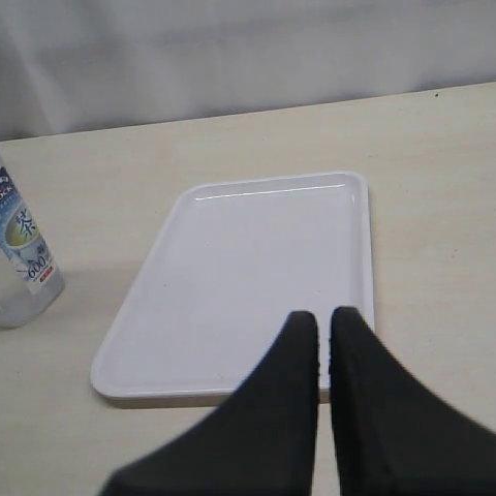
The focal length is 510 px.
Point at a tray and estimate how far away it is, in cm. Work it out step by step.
Location: (252, 269)
Edges: (131, 289), (373, 285)
Span in pixels = sqrt((373 - 131)^2 + (289 - 285)^2) = 242 px
Real span ≈ 19.7 cm
Depth = focal length * real span / span in pixels = 510 * 19.7 / 242 = 41.5 cm
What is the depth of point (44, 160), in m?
0.681
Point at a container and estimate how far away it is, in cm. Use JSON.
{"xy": [4, 248], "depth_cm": 38.1}
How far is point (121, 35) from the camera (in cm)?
66.2
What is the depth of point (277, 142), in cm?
63.3
